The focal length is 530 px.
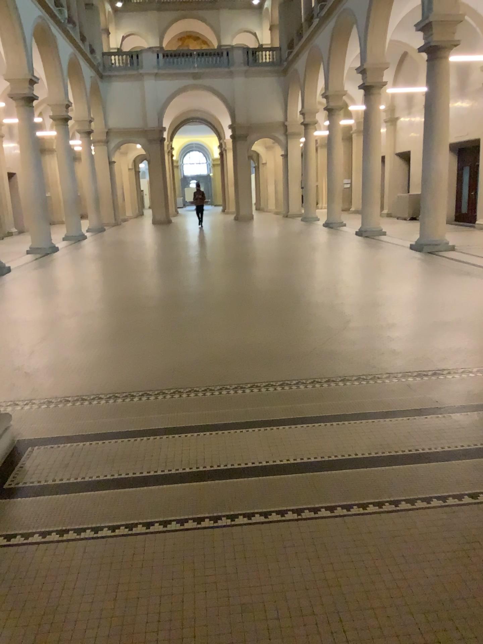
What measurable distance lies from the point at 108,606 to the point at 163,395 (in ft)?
7.04

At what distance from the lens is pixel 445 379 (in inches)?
163

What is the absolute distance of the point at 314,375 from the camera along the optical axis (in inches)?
171

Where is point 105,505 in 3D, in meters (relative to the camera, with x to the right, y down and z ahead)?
(-0.68, 0.96, 2.68)

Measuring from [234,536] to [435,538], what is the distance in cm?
88

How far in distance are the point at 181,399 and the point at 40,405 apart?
1065 mm

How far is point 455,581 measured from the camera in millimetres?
2086

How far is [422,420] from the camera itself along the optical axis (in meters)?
3.49

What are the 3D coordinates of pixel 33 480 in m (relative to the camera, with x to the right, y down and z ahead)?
(-1.15, 0.92, 2.96)

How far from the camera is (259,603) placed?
6.57ft

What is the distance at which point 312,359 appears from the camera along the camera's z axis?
4.64 metres

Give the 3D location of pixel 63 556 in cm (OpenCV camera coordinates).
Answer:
(-77, 105, 233)

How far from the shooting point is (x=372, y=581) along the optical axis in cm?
210

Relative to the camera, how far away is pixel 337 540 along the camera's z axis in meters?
2.35

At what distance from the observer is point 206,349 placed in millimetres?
4984

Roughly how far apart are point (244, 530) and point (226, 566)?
0.22 m

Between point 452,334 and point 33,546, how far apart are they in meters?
3.95
